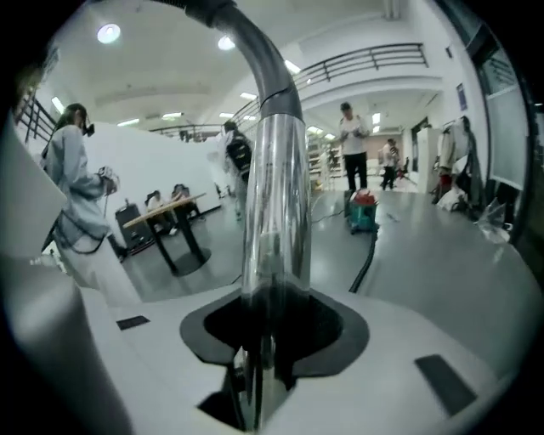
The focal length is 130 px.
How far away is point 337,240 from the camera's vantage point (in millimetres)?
1287

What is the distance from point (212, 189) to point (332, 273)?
4337 mm

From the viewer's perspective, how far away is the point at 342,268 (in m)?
0.93

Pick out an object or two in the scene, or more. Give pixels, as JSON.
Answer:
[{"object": "shiny metal tube", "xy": [274, 212]}]

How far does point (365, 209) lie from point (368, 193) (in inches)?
7.10

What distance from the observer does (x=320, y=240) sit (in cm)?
135.3

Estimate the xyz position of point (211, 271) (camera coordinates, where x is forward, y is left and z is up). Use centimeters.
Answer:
(121.8, 67.9, -53.8)

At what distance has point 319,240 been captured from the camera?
137.9 cm

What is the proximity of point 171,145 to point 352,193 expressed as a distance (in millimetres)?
4635

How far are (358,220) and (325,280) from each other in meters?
0.82

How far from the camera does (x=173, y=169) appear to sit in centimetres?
297.1

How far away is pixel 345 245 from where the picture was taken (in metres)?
1.19

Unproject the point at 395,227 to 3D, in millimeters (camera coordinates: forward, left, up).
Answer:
(1214, -1437, -84)

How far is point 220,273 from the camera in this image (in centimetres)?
117.3

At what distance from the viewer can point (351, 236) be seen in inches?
51.07
